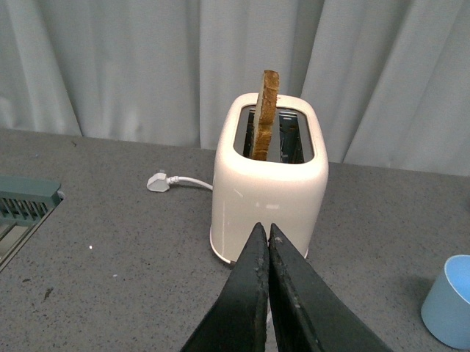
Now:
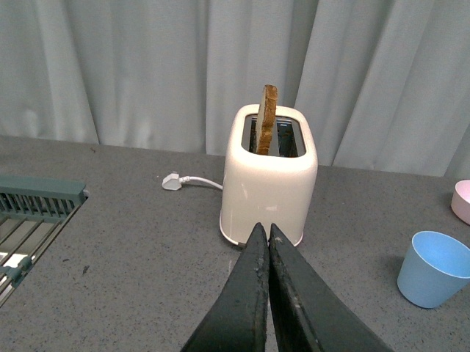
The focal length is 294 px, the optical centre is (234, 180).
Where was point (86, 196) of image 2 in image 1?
[61, 198]
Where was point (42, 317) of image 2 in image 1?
out of view
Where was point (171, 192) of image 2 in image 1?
[157, 194]
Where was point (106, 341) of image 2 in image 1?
out of view
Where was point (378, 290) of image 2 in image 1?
[398, 323]
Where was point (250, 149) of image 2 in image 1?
[246, 150]
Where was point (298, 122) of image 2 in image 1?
[305, 115]
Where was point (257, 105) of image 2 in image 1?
[255, 95]
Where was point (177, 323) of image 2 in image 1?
out of view
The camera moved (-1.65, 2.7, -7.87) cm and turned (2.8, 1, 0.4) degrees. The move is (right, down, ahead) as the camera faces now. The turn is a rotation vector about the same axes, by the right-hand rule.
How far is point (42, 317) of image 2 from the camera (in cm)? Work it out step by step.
Match in image 1: out of view, so can't triangulate
Estimated depth ≈ 36.2 cm
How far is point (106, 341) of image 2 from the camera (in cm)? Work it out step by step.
Match in image 1: out of view, so can't triangulate
Estimated depth ≈ 34.2 cm
